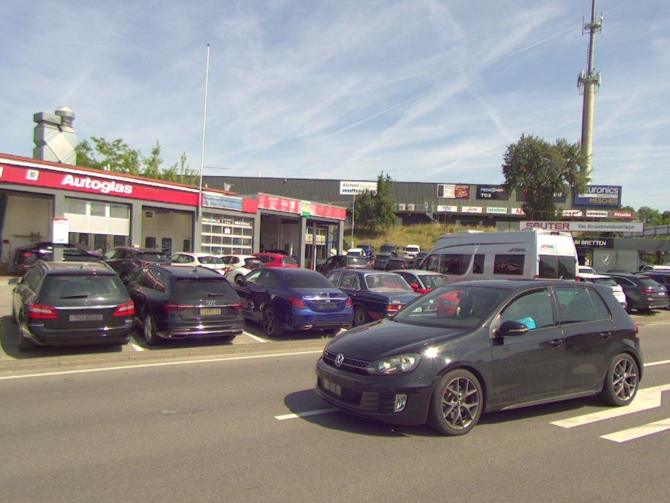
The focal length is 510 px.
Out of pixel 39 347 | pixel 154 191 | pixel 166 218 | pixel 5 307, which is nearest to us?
pixel 39 347

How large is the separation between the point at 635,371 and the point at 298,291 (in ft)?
20.3

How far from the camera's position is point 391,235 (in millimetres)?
70796

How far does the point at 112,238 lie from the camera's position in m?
29.7

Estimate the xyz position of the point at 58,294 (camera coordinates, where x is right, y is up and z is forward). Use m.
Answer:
(-4.54, -0.67, 8.21)

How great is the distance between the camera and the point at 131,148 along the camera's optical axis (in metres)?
45.1

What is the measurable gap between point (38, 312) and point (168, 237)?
25.5 metres

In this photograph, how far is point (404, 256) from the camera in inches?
1970

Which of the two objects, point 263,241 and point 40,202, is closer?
point 40,202

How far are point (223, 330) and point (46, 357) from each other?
10.1 ft

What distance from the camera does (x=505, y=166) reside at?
64813mm

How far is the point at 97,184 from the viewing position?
22.7 meters

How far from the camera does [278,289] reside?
10866 millimetres

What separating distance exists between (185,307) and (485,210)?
252 ft

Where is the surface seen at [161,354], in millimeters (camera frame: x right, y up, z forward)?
(-2924, -1662, 8487)

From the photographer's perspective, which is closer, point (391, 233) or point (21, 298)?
point (21, 298)

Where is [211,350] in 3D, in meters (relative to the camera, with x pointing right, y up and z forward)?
(-2.20, -1.69, 8.99)

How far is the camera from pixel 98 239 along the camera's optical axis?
94.8ft

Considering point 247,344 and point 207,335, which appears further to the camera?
point 207,335

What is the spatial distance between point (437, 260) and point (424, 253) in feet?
2.51

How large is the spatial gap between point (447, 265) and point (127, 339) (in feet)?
37.3

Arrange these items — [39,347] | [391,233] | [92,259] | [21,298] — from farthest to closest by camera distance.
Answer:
[391,233] > [92,259] > [39,347] > [21,298]

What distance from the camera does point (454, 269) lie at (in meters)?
17.0
